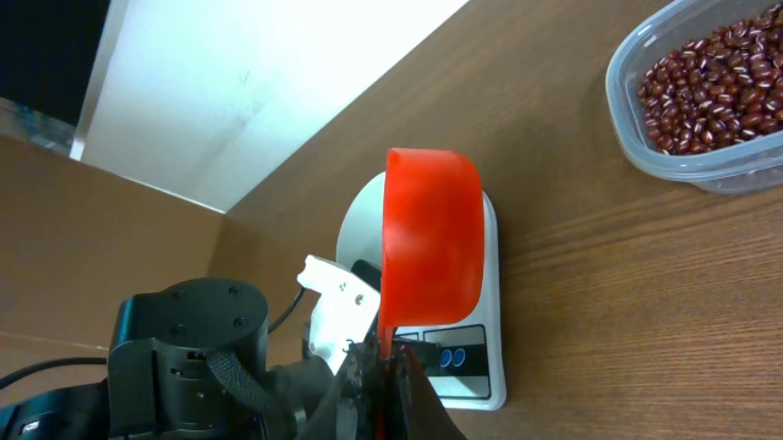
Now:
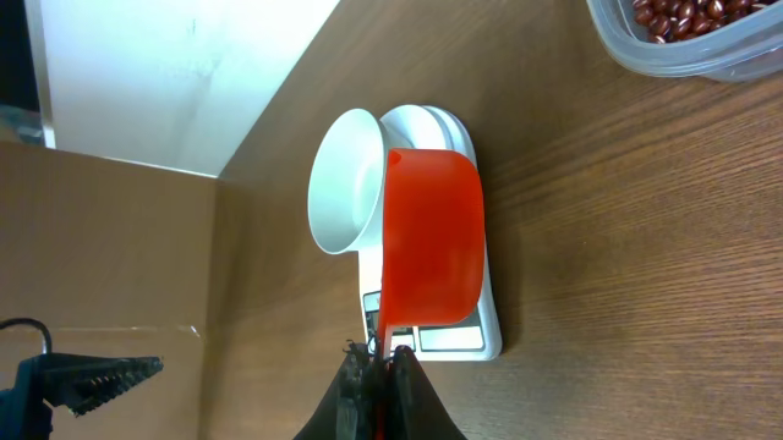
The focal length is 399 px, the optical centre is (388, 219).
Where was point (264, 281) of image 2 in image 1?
hidden
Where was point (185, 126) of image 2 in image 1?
[209, 161]
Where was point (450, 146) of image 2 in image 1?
hidden
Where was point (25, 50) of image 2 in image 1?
[84, 71]
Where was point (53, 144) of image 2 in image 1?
[78, 156]
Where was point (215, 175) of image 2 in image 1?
[224, 211]
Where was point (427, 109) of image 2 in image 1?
hidden
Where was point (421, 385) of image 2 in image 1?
on the gripper
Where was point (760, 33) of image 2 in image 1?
[739, 159]
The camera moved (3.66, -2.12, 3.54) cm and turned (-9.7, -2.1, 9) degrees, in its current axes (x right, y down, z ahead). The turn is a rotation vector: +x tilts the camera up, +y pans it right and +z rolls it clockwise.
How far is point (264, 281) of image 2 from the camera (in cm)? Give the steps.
In image 1: hidden, so can't triangulate
Depth ≈ 67.8 cm
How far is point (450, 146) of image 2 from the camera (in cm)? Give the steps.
In image 1: hidden, so can't triangulate
Depth ≈ 30.7 cm
